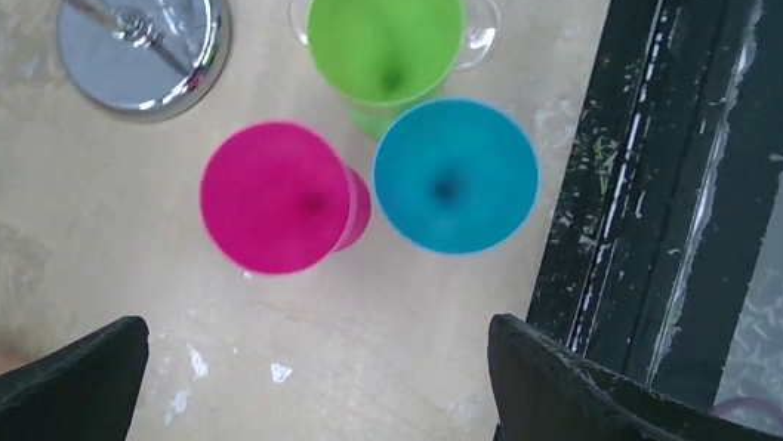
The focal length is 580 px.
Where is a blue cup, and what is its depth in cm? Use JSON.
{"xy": [456, 176], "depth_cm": 39.1}
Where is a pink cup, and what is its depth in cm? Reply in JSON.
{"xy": [283, 204], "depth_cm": 39.8}
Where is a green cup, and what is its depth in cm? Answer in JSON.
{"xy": [388, 9], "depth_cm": 35.1}
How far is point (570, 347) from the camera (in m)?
0.45
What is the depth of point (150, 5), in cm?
46.5
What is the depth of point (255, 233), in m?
0.36
